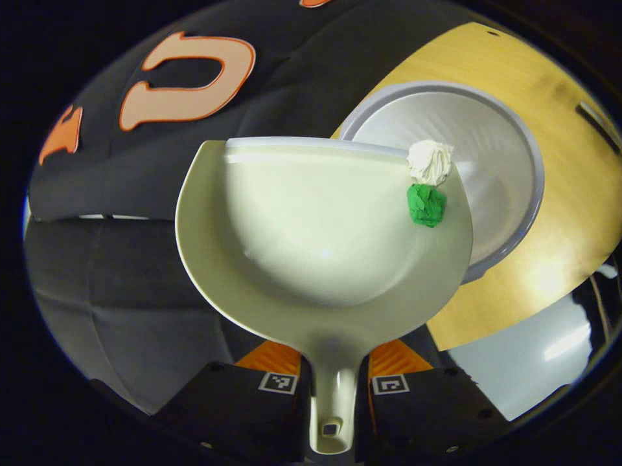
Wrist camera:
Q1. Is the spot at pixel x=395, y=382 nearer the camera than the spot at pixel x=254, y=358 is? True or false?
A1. true

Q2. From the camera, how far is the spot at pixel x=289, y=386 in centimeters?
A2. 5.9cm

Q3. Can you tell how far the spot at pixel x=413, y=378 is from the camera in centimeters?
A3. 5.6cm

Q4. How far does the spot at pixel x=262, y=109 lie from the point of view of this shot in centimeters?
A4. 41.3cm

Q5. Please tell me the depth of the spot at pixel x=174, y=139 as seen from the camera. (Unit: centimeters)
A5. 39.1cm

